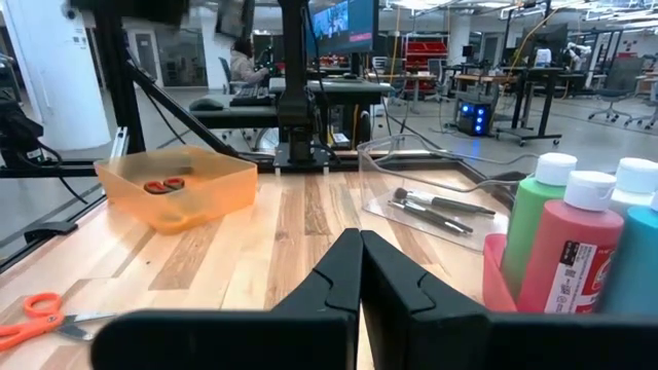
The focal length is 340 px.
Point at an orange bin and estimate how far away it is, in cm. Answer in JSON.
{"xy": [218, 191], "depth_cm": 52.2}
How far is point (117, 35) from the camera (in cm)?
63.3
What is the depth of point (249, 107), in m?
1.269
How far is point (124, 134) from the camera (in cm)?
68.1
